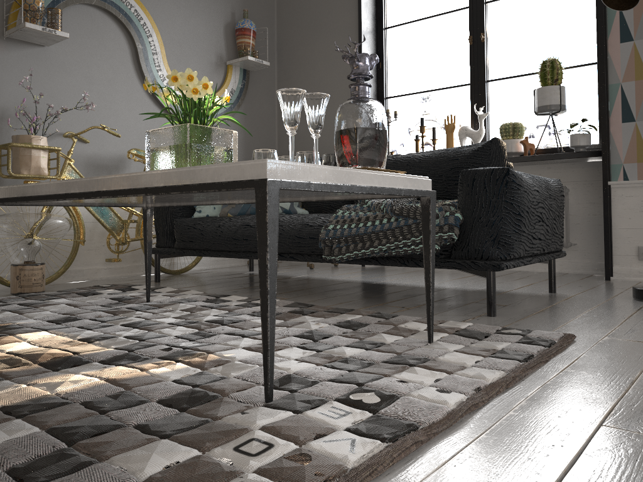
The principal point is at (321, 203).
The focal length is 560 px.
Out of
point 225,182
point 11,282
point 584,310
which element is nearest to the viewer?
point 225,182

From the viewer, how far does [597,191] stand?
370 cm

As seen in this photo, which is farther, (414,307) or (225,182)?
(414,307)

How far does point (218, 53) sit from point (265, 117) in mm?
720

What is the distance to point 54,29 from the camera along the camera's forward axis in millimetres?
3251

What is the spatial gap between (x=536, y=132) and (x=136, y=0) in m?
33.4

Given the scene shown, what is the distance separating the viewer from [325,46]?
4.79 metres

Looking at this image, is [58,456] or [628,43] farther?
[628,43]

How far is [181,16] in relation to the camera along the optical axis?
4.31 metres

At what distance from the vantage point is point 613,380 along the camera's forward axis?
1.29 m

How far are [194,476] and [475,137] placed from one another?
3.57 m

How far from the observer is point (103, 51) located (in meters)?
3.79

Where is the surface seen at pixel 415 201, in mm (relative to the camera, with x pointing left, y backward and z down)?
(-439, -2596, -9)

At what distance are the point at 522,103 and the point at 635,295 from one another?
34.4 m

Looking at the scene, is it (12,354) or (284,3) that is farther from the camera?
(284,3)

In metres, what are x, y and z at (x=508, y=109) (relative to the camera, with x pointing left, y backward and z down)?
(-11.81, -35.00, -5.90)

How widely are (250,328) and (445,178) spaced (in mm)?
1379

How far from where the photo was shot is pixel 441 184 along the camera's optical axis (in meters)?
2.83

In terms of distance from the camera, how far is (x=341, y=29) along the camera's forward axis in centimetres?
468

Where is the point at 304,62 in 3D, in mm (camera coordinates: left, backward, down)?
(153, -4932, -1249)

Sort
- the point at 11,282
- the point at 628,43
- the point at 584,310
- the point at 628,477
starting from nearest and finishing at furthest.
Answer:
1. the point at 628,477
2. the point at 584,310
3. the point at 11,282
4. the point at 628,43

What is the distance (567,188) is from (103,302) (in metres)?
2.97

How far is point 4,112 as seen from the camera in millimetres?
3273
